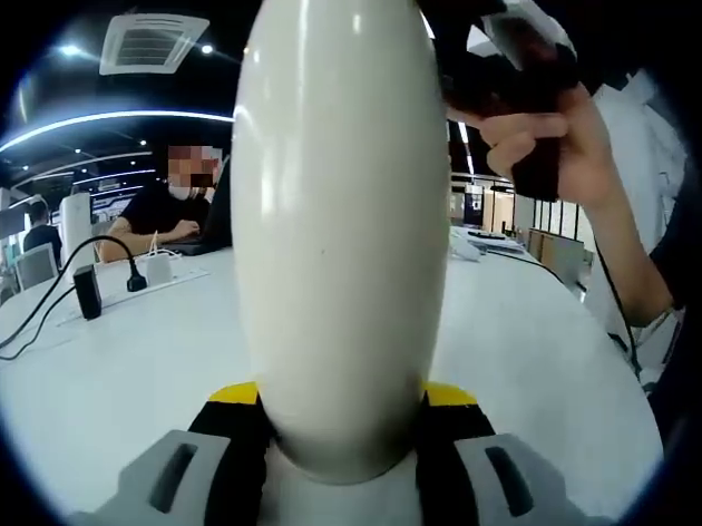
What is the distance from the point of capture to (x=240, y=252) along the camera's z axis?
0.06m

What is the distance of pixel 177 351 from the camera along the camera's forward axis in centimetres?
12.5

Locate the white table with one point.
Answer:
(129,366)

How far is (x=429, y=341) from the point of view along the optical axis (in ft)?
0.21

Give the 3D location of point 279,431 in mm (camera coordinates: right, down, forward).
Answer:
(-27, 61, 67)

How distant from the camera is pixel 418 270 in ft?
0.18

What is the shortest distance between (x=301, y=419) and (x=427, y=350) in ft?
0.14

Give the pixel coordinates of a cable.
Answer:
(70,290)

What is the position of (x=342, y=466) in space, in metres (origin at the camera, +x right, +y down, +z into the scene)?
(-0.003, 0.074, 0.063)

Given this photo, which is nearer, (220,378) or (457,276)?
(220,378)

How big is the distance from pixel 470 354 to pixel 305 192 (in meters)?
0.14

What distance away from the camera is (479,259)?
47.1 centimetres

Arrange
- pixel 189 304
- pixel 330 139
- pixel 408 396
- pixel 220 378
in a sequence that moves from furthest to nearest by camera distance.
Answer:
pixel 189 304 > pixel 220 378 > pixel 408 396 > pixel 330 139

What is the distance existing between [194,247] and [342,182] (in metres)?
0.60

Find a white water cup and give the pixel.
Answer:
[341, 221]

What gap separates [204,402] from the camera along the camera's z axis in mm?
87

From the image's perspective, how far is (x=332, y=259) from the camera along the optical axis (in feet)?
0.16

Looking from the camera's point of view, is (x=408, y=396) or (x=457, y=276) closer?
(x=408, y=396)

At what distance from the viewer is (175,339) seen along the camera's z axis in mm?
140

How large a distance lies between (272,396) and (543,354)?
0.16 metres
